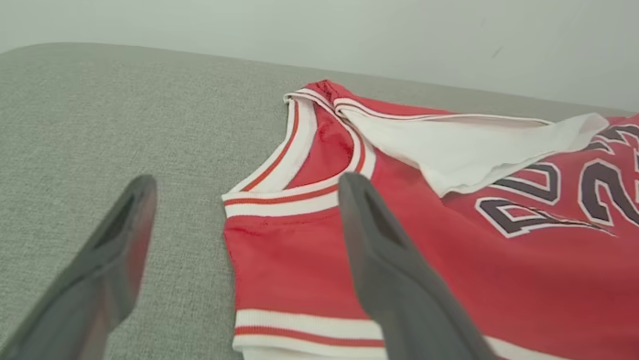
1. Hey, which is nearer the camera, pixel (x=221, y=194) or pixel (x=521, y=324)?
pixel (x=521, y=324)
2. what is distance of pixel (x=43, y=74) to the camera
38 cm
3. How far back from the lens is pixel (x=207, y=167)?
29 cm
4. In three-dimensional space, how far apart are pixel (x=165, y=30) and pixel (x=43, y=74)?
27 cm
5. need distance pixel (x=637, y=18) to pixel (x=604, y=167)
46 cm
